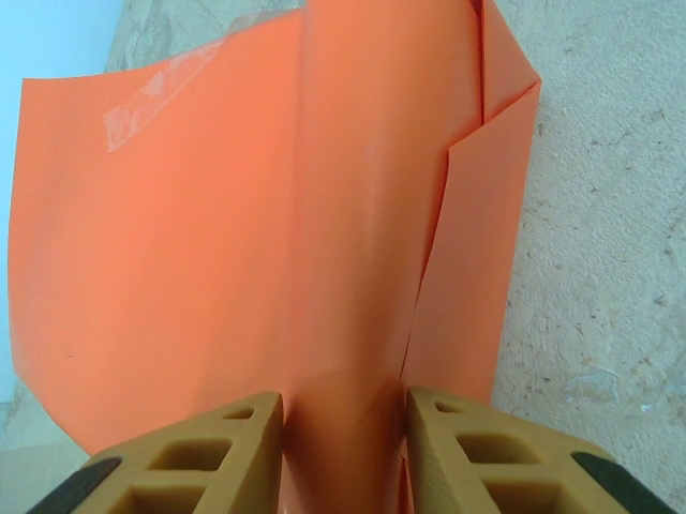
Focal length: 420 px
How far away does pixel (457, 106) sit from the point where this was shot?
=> Roughly 0.092 m
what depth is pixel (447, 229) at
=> Roughly 0.094 m
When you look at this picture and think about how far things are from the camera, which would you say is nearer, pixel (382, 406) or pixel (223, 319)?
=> Pixel (382, 406)
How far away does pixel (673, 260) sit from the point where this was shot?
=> Roughly 0.111 m
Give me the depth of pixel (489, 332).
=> Roughly 0.123 m
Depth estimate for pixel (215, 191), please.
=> Roughly 0.124 m
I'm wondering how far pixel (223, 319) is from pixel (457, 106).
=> Roughly 0.080 m
